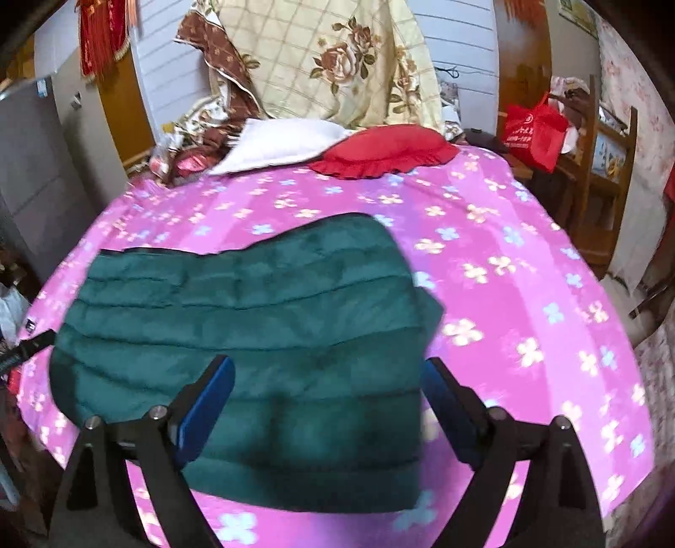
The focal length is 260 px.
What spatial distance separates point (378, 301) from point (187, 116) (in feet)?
3.869

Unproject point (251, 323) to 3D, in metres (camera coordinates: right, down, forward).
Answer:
(-0.060, 0.029, 0.201)

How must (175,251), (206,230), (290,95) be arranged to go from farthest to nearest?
(290,95) → (206,230) → (175,251)

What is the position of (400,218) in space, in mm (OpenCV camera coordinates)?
(133, -124, 435)

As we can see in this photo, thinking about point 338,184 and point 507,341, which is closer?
point 507,341

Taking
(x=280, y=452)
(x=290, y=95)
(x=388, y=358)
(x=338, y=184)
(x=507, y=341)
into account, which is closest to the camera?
(x=280, y=452)

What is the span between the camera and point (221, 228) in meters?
0.491

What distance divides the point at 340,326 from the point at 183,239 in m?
0.456

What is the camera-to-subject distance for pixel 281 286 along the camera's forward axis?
0.225 m

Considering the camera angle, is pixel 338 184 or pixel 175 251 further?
pixel 338 184

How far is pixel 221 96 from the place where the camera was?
0.791m

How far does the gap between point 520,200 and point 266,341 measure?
60.5cm

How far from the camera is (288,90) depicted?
81.3 centimetres

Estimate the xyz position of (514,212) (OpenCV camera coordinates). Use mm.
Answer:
(397, -160, 420)

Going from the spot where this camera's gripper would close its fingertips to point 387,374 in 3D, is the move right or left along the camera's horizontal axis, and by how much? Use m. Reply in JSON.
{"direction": "right", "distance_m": 0.038}

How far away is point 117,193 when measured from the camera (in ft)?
4.252

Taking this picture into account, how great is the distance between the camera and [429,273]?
334 mm

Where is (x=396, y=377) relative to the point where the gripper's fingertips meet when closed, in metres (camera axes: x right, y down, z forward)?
(0.045, 0.021, 0.026)

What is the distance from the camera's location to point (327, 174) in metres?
0.605

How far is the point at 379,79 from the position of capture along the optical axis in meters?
0.732

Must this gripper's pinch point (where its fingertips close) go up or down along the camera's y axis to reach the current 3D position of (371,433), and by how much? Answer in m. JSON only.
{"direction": "down", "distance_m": 0.051}

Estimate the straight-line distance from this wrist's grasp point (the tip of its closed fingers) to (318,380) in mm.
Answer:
41

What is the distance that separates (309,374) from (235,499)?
0.109 metres

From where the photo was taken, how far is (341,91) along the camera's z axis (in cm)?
74.8

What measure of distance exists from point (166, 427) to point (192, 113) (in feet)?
4.016

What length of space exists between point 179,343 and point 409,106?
96.8 centimetres

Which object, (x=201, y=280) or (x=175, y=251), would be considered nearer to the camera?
(x=201, y=280)
